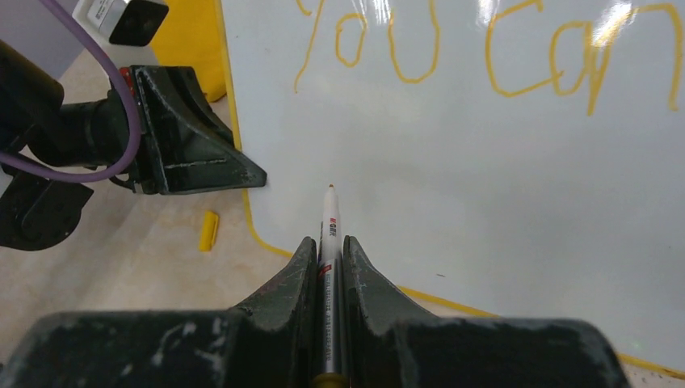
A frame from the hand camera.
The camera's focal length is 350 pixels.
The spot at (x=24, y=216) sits 0.266 meters from the camera.
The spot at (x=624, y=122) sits 0.169 meters from the camera.
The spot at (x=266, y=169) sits 0.283 meters from the camera.
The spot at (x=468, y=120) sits 0.200 meters from the camera.
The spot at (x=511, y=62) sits 0.178 meters from the camera.
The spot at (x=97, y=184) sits 0.429 meters from the camera.
